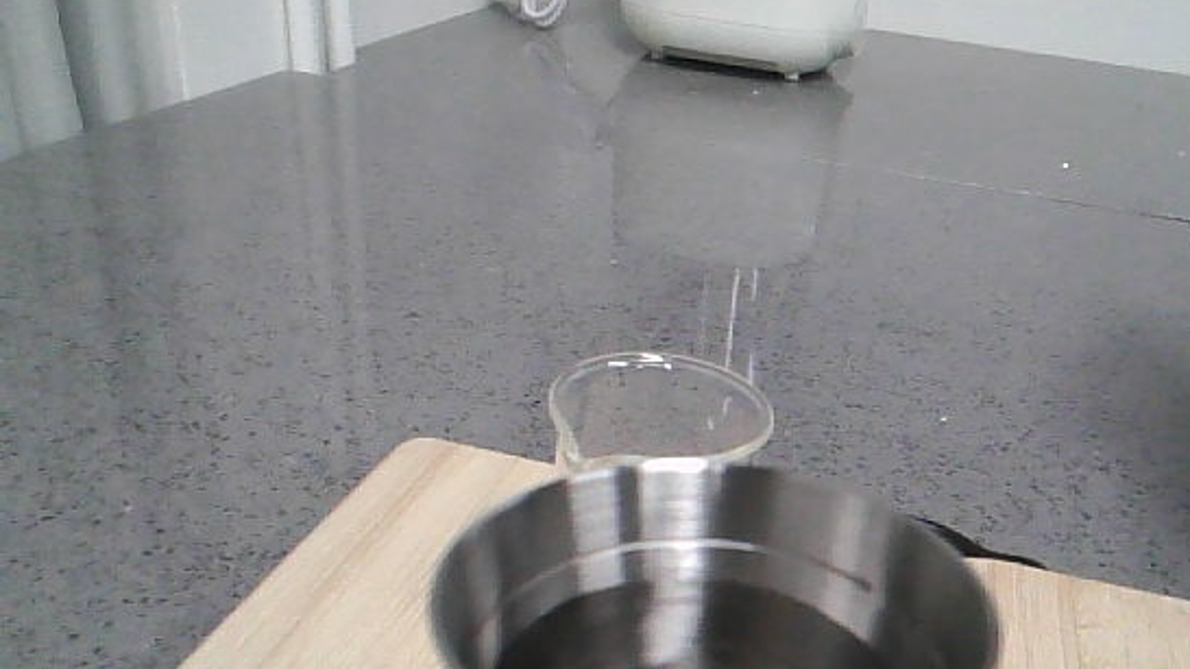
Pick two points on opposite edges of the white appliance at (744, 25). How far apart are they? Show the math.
True span ~ 20.5 cm
Edge pixels: (626, 25), (861, 25)
Span in pixels = 861 - 626 = 235 px
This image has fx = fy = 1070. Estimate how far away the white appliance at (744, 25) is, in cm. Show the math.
Depth = focal length * true span / span in pixels = 1070 * 20.5 / 235 = 93.3 cm
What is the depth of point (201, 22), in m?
0.687
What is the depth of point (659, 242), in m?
0.556
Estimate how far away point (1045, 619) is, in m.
0.283
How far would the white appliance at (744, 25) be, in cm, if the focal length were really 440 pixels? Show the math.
Depth = focal length * true span / span in pixels = 440 * 20.5 / 235 = 38.4 cm
